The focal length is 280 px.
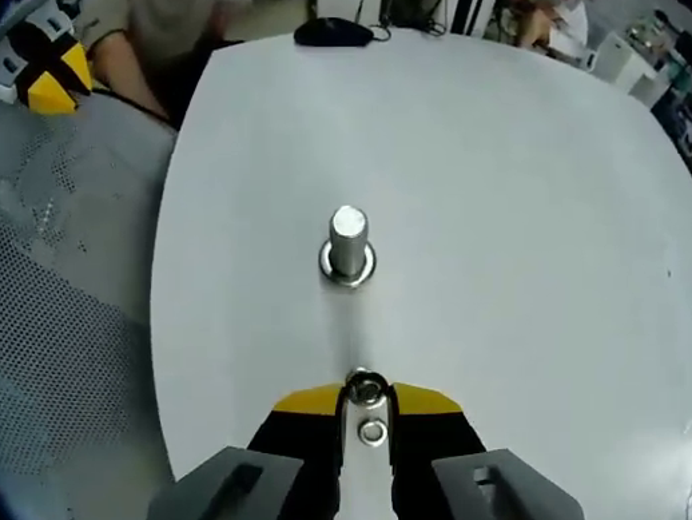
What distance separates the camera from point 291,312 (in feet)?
0.617

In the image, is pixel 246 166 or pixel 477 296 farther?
pixel 246 166

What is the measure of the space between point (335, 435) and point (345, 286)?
113 mm

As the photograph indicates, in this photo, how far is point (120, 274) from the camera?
0.190 m

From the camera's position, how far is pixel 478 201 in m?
0.223

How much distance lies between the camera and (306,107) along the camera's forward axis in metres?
0.263

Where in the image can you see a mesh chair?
(28,314)

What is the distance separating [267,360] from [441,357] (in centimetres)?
11.7

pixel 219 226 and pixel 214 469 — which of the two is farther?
pixel 219 226

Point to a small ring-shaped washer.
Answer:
(366, 385)

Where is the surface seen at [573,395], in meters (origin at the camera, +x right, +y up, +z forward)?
(0.192, -0.115, 0.160)

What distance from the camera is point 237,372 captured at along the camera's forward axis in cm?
17.2

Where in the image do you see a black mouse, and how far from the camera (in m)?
(333, 31), 0.303 m

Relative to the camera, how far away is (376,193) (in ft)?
0.731

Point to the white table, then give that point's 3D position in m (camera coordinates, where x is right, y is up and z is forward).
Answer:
(509, 207), at (0.147, 0.047, 0.221)

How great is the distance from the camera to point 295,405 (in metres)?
0.087

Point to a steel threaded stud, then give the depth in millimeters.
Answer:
(346, 245), 139 millimeters

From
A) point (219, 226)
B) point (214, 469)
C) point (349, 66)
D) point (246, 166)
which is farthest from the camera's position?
point (349, 66)

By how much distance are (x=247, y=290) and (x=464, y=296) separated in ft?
0.514

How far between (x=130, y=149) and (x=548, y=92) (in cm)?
57.5

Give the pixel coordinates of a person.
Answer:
(162, 7)

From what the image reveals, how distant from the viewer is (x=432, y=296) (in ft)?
0.632

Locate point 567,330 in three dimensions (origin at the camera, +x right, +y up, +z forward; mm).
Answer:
(188, -60, 181)
